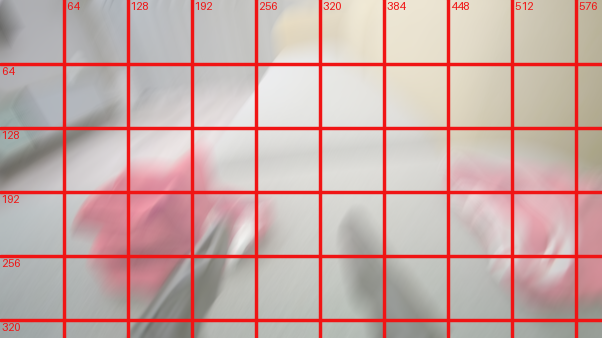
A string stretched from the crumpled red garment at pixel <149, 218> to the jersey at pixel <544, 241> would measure 346 millimetres.
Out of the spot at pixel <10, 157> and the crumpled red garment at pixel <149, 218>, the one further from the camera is the spot at pixel <10, 157>.
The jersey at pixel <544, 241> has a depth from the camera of 229 millimetres.
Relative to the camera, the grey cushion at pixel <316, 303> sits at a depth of 218 millimetres.
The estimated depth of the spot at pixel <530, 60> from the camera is 495 millimetres.
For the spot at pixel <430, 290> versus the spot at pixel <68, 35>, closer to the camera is the spot at pixel <430, 290>.
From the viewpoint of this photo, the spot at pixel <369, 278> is 79 millimetres away.
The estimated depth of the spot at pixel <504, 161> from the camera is 422 millimetres.
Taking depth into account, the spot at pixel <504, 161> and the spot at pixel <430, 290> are 300 millimetres apart.
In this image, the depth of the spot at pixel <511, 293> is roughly 213 millimetres.
